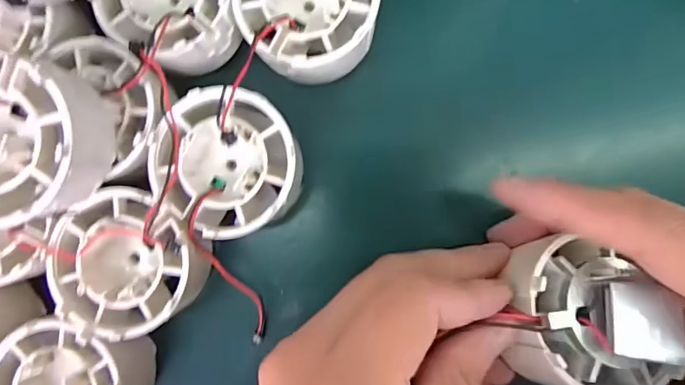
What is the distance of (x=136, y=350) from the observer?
177 millimetres

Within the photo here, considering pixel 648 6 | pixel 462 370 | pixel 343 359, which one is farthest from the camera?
pixel 648 6

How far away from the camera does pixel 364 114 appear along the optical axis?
0.899 ft

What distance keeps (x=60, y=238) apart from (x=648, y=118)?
0.931ft

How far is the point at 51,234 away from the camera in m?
0.162

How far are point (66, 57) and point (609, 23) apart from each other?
26.4cm

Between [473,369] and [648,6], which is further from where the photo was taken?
[648,6]

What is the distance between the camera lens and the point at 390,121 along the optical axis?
0.936 ft

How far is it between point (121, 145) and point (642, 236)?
164 mm

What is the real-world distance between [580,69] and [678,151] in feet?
0.212

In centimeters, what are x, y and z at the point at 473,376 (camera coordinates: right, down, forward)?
(3.8, 5.4, 14.2)

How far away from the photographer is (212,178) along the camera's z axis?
0.173 metres

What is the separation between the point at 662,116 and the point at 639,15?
0.054 m

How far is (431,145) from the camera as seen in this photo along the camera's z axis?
29.7 centimetres

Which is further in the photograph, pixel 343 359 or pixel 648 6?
pixel 648 6

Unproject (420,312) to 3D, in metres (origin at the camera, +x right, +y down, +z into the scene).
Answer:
(0.020, 0.032, 0.128)

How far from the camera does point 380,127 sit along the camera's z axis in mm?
283

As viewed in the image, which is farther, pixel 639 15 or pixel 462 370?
pixel 639 15

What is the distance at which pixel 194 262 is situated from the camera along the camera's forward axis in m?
0.166

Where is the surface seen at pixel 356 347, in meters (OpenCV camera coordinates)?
(0.003, 0.040, 0.122)

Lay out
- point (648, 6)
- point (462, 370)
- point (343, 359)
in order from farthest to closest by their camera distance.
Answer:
point (648, 6) > point (462, 370) > point (343, 359)

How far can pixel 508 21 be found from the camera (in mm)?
277

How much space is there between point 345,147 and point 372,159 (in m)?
0.024
